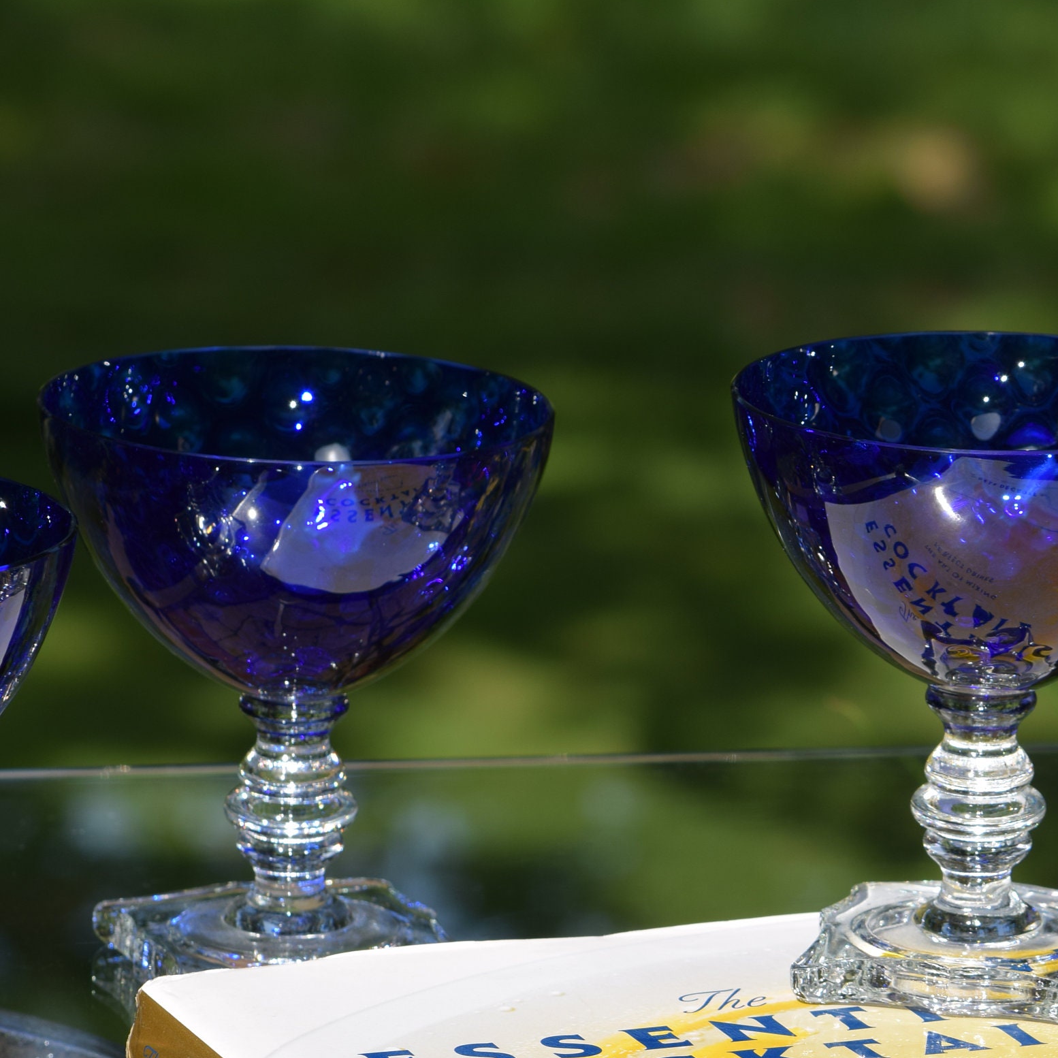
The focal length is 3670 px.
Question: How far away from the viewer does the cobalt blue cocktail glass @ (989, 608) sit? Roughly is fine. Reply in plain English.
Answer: Estimated at 624 millimetres.

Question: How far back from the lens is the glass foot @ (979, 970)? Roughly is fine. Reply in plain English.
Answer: 643 millimetres.

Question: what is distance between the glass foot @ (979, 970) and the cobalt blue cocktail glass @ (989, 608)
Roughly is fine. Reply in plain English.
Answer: 66 millimetres or so.

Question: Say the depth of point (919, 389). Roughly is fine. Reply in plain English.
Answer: 695 millimetres, roughly.

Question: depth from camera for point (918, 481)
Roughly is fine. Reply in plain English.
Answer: The depth is 610 millimetres.

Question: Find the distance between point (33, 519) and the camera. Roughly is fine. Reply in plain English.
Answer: Depth: 663 millimetres.

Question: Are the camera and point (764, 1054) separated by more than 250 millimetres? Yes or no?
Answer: yes

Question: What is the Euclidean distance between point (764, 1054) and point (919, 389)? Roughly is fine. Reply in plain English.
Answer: I get 146 millimetres.

